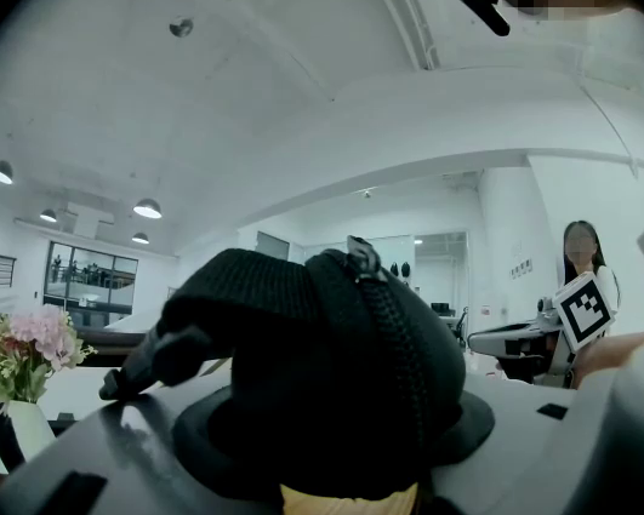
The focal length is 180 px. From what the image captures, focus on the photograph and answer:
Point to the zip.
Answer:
(403, 352)

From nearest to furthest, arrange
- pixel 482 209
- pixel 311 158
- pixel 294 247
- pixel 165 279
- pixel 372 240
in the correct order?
pixel 311 158 → pixel 482 209 → pixel 372 240 → pixel 294 247 → pixel 165 279

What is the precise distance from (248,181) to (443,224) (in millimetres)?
3125

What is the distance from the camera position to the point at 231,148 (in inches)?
110.10

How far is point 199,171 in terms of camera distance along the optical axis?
324.2cm

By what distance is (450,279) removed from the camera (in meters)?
5.221

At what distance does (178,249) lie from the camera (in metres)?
4.495

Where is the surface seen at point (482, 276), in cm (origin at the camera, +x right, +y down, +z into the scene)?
(235.3, 24.9, 214.4)

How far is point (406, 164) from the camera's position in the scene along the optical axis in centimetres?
121.6

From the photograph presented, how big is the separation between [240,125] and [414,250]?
3428mm

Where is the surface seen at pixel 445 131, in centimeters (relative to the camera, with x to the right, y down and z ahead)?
(90.8, -97.4, 107.2)

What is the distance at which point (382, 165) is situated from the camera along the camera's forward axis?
133.1cm

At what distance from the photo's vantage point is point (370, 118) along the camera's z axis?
1.518 m

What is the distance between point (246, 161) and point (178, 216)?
3183 mm

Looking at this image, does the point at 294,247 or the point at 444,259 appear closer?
the point at 294,247

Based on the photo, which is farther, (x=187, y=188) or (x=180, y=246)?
(x=180, y=246)

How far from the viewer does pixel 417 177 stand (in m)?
1.323

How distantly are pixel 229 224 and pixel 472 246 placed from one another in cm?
378.0

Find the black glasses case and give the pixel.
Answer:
(306, 364)
